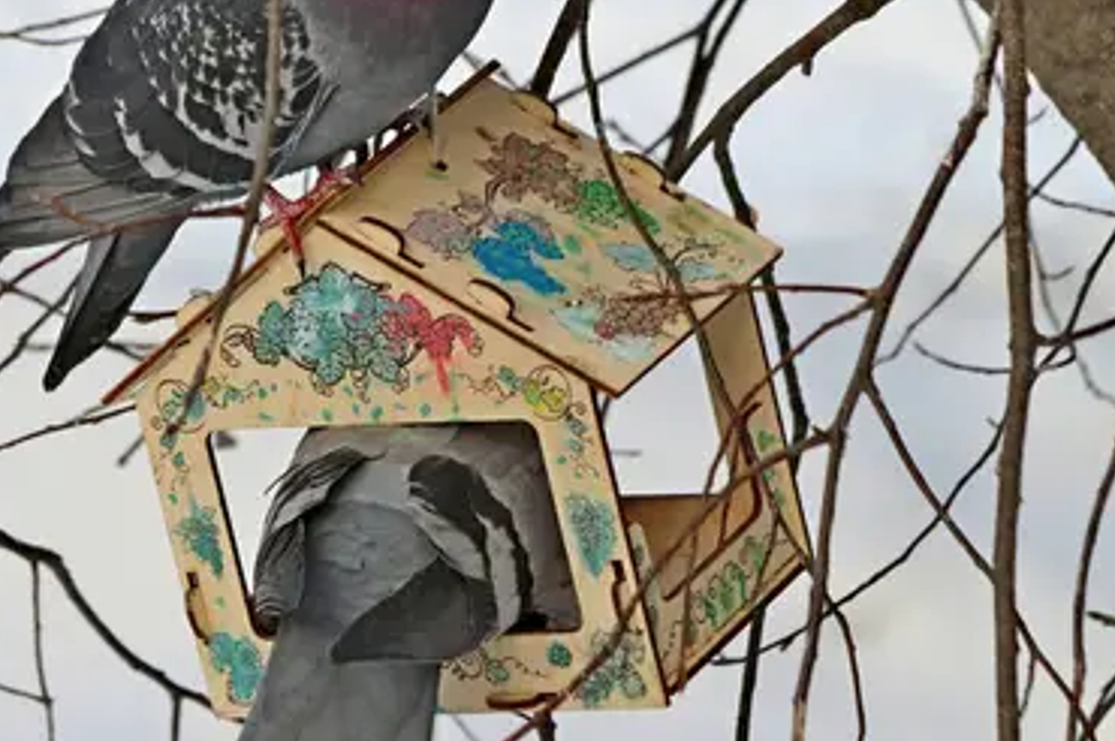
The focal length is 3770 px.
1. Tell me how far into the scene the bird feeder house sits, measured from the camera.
It's 1.49 metres away.
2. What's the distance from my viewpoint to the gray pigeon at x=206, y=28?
1.60 metres from the camera.
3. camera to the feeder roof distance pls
I'd say 1.54 metres.
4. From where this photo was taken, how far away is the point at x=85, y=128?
About 1.64 metres from the camera.
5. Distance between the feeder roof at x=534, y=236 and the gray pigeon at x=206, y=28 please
I'd say 0.17 metres.
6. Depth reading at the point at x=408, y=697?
That's 1.51 metres.
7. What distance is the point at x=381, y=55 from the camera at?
Roughly 1.54 metres from the viewpoint.
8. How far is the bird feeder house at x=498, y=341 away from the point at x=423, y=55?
approx 0.13 metres
